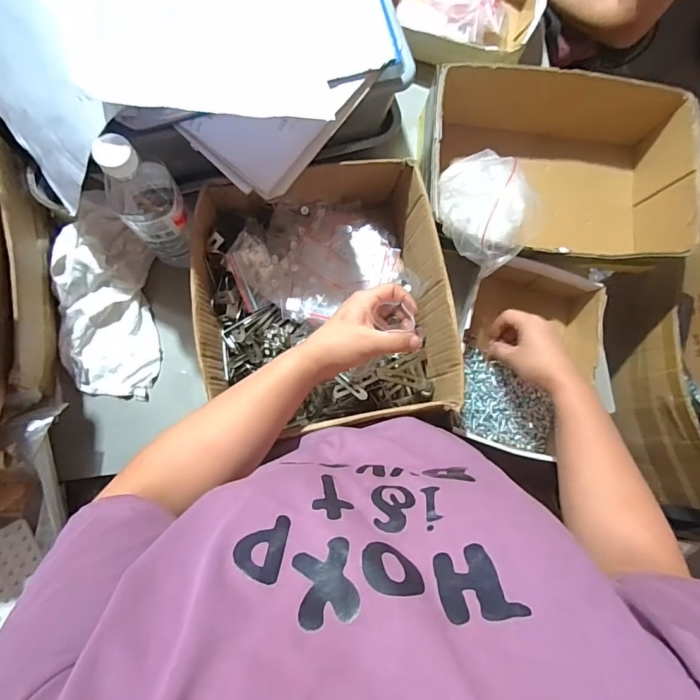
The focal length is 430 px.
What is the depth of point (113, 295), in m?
0.525
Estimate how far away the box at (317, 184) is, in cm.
51.6
